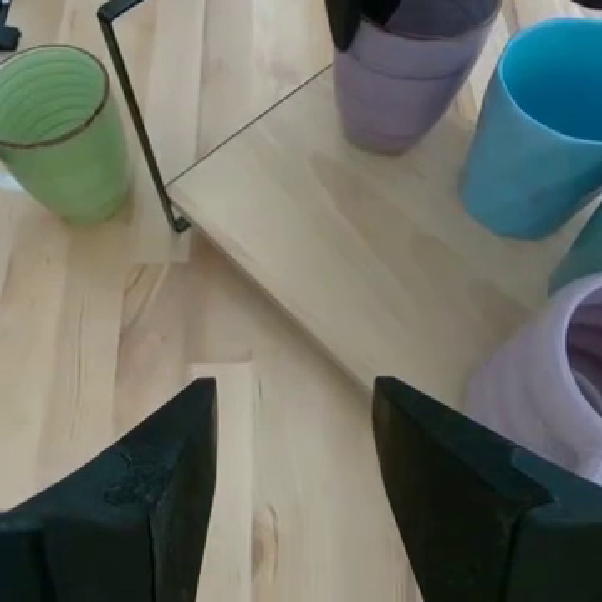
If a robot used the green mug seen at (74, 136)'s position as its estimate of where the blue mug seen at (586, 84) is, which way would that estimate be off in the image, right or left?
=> Left.
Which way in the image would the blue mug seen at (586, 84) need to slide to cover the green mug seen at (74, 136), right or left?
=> Left.
